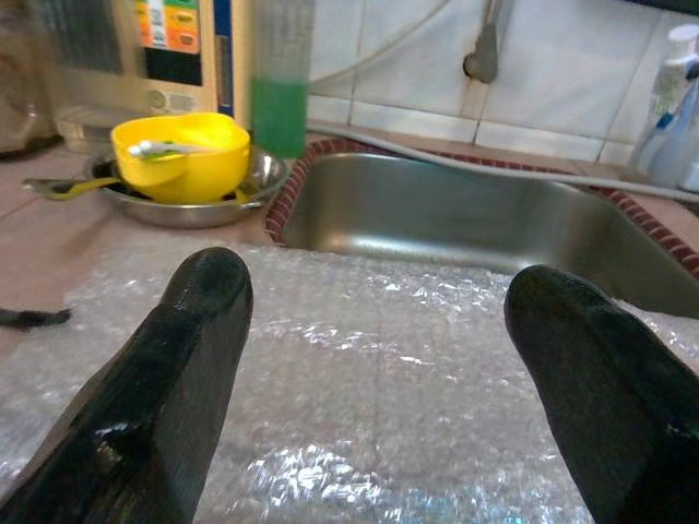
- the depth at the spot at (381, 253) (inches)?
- 25.0 in
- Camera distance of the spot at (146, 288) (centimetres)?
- 24.8 cm
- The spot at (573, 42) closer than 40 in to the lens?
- yes
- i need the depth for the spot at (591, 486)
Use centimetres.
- 7.3 cm
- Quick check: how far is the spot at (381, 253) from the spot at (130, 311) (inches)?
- 17.2 in
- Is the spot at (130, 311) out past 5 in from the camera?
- yes
